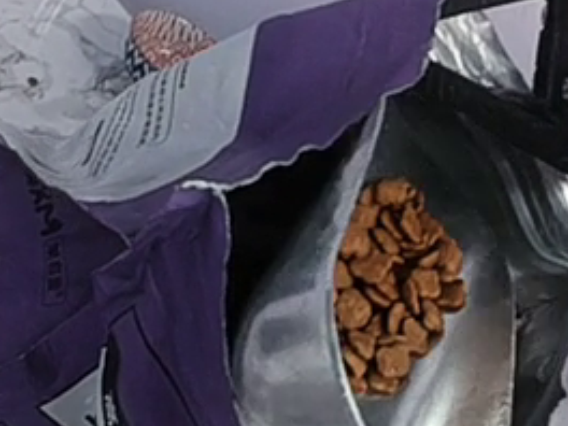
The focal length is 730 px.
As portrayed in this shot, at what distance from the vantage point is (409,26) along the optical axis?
6.73 inches

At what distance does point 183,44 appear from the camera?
67.0 centimetres

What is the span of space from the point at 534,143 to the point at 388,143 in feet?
0.13

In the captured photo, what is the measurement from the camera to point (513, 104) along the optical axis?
7.43 inches

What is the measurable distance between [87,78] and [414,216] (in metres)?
0.53

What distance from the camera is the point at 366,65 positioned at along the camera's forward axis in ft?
0.55

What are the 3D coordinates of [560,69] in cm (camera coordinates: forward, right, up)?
(18.0, 7.3, 3.8)

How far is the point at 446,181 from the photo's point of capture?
190 millimetres

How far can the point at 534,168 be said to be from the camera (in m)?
0.19

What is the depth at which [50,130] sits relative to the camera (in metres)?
0.57

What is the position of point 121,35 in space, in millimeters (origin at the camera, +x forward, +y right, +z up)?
(720, -169, 179)

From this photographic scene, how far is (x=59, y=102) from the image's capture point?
59.5cm

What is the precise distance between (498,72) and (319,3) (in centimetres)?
55.2

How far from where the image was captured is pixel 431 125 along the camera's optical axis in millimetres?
191

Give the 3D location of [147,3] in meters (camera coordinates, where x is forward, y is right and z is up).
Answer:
(0.837, -0.167, 0.248)
